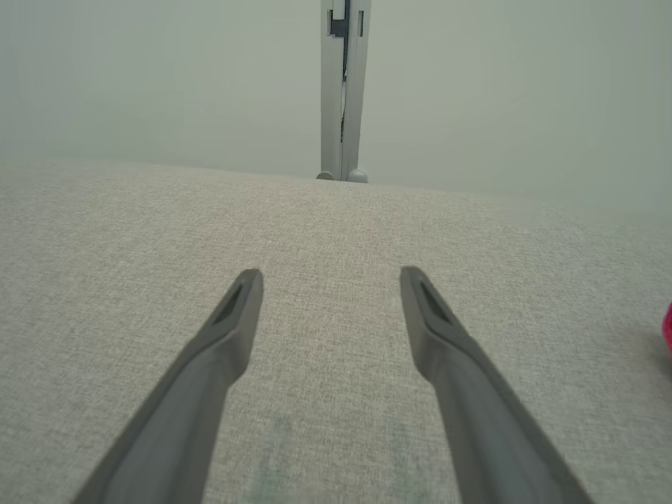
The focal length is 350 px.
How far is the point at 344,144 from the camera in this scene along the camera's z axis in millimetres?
658

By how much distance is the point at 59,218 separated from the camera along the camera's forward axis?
26.3 centimetres

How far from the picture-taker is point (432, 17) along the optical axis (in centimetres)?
52.2

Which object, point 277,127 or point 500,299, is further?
point 277,127

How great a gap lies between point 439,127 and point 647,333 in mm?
494

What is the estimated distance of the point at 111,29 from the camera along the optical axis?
578mm

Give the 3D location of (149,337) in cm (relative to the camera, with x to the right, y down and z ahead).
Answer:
(-9.6, 4.4, 17.3)

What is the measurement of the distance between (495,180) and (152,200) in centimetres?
58.6

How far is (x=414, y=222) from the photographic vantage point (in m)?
0.285

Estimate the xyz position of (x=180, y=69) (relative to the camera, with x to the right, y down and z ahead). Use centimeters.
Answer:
(-28.3, -33.3, 60.7)

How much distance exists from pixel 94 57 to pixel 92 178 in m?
0.455

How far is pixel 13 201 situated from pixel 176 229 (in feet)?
0.567

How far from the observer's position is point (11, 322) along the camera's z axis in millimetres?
177

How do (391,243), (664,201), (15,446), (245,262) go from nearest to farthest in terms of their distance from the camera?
(15,446)
(245,262)
(391,243)
(664,201)

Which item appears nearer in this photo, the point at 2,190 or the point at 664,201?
the point at 2,190

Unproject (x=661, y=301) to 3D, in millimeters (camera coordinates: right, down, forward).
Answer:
(207, 31, 223)

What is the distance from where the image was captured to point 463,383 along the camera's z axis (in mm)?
71

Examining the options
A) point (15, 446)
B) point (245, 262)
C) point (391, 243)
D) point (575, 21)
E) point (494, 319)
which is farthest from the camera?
point (575, 21)

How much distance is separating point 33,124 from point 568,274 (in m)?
0.992

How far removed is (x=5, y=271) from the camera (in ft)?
0.685

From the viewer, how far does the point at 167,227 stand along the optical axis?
257mm

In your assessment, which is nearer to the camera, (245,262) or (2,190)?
(245,262)

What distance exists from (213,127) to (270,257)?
0.534 meters
